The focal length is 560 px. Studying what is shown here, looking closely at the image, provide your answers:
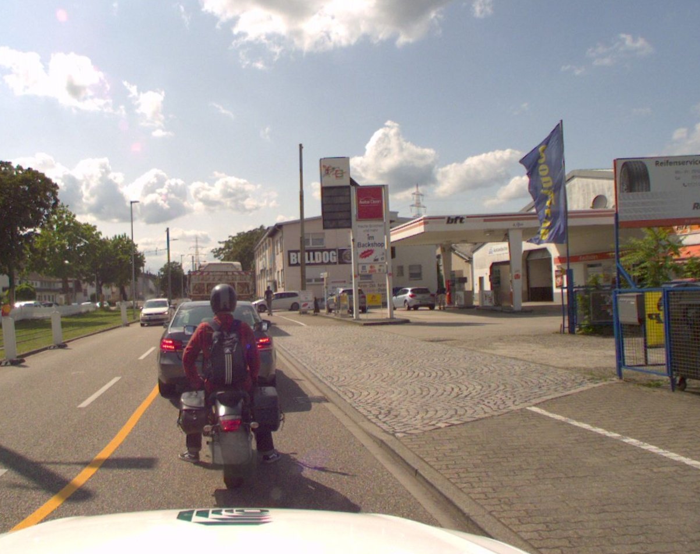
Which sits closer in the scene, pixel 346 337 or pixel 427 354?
pixel 427 354

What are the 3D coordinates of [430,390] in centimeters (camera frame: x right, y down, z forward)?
(106, 164, 867)

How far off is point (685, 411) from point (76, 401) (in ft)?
24.6

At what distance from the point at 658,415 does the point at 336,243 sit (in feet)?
146

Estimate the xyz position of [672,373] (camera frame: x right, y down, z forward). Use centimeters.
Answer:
(399, 125, 848)

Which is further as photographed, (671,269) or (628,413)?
(671,269)

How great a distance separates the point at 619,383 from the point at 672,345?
0.79 metres

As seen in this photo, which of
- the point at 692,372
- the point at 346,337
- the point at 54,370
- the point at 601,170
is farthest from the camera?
the point at 601,170

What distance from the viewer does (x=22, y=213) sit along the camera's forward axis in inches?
1407

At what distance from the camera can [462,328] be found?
21.2 m

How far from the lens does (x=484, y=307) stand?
3405 centimetres

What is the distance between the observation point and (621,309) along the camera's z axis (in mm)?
9154

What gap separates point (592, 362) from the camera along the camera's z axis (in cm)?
1144

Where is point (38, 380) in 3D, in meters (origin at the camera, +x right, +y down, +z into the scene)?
(-6.03, 1.99, 9.85)

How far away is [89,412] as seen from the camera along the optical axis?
22.7 ft

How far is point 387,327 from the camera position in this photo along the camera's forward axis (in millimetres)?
22591

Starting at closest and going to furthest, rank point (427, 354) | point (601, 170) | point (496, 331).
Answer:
point (427, 354) → point (496, 331) → point (601, 170)

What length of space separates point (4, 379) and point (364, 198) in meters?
18.8

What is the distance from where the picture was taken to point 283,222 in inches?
1950

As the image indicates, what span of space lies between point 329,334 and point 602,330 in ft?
25.8

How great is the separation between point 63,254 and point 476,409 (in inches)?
2099

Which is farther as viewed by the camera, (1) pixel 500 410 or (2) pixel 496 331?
(2) pixel 496 331

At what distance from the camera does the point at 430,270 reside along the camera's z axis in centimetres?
6320
